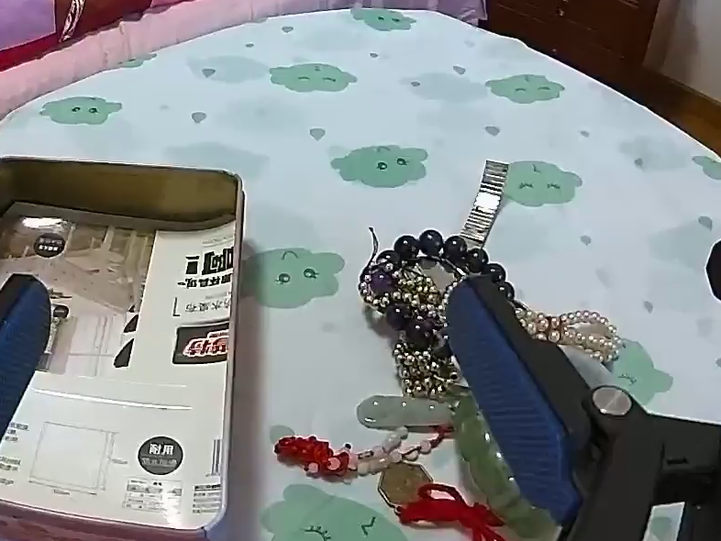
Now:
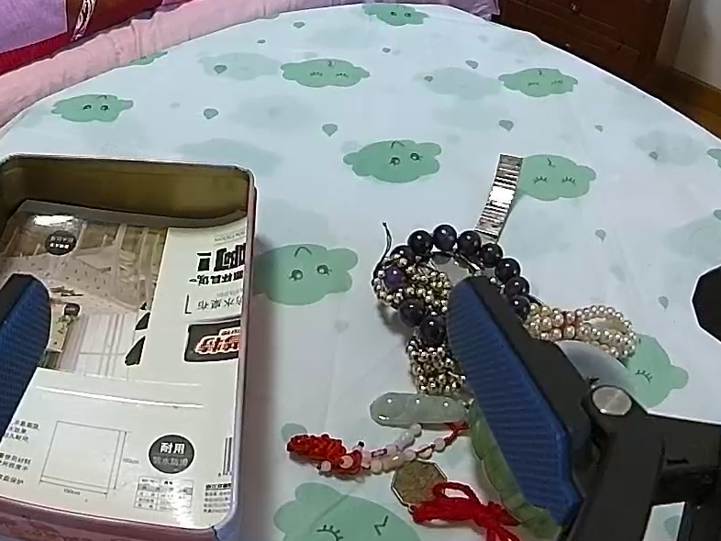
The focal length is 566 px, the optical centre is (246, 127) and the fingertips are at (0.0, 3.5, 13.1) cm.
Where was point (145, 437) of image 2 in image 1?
[134, 439]
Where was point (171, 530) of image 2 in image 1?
[160, 530]
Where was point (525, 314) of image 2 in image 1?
[516, 317]
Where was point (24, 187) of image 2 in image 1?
[13, 189]
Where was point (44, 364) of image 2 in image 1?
[39, 365]
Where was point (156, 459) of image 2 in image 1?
[145, 461]
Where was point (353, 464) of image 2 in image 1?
[340, 466]
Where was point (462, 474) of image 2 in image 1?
[448, 476]
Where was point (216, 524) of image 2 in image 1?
[206, 525]
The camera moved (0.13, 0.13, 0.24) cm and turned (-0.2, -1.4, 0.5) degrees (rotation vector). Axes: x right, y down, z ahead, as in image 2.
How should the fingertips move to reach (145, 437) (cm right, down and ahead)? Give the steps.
Match in image 1: (134, 439)
Lens distortion: too large to triangulate
Depth ≈ 21.3 cm
Right of the camera ≈ -4.3 cm
Down from the camera ≈ 13.3 cm
From the fingertips = (right, down, depth) − fingertips = (-4.3, 13.3, 21.3) − (0.0, 3.5, 13.1) = (-4.3, 9.8, 8.2) cm
Between the fingers? no
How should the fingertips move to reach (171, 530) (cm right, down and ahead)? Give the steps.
Match in image 1: (160, 530)
Lens distortion: too large to triangulate
Depth ≈ 14.0 cm
Right of the camera ≈ -2.3 cm
Down from the camera ≈ 12.4 cm
From the fingertips = (right, down, depth) − fingertips = (-2.3, 12.4, 14.0) − (0.0, 3.5, 13.1) = (-2.3, 8.9, 0.9) cm
Between the fingers? no
